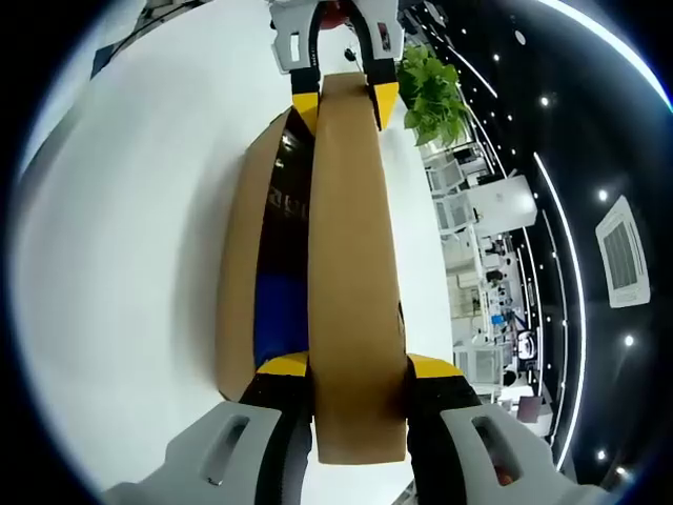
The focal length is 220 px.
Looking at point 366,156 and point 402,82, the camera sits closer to point 366,156.
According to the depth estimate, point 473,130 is 4.7 m from the camera.
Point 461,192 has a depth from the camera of 2.7 m.
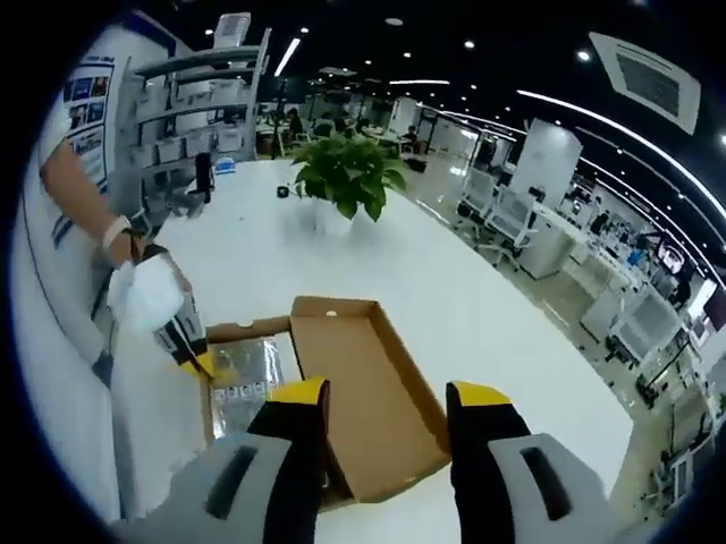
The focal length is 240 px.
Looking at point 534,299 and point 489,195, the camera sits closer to point 534,299.
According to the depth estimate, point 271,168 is 1.3 m from the camera.
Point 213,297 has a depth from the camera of 0.4 m.
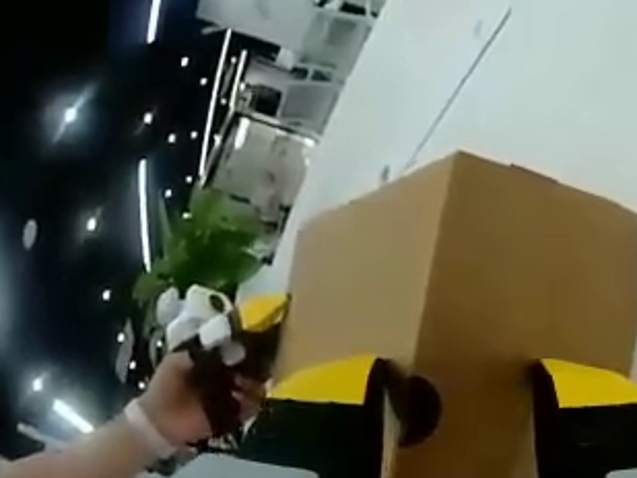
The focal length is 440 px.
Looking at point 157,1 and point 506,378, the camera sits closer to point 506,378.
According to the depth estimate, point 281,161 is 6.5 m from the camera.
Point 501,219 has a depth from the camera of 0.1 m.
